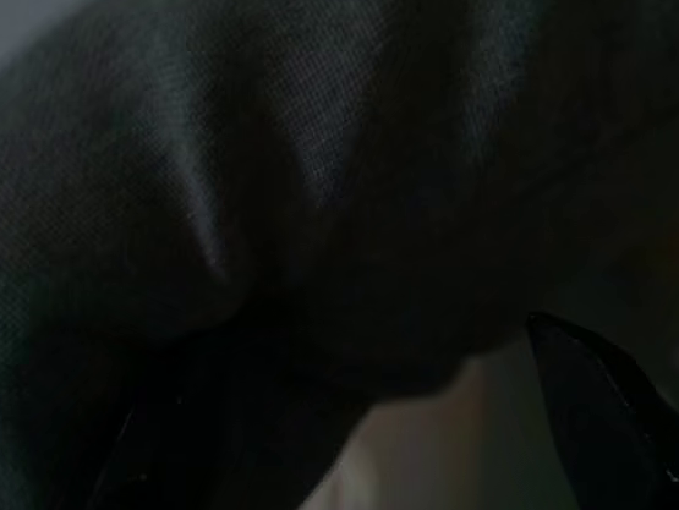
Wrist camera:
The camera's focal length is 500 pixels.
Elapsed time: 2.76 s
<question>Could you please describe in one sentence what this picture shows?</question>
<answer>A very dark close-up shows folded, woven dark fabric filling most of the view, with black gripper-like parts at the lower edges and a blurry paler area at the bottom.</answer>
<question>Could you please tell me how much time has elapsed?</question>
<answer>The elapsed time is 2.76 s.</answer>
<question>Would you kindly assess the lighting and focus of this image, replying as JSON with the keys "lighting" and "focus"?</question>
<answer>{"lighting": "very dim", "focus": "soft, with a blurry background"}</answer>
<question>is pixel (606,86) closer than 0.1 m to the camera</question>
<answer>yes</answer>
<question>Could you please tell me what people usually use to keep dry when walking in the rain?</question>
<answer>People usually use an umbrella or a raincoat to keep dry in the rain.</answer>
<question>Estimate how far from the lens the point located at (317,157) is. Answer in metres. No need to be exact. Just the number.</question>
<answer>0.07</answer>
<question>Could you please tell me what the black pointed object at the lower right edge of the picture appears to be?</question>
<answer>It appears to be one of the gripper's own fingers.</answer>
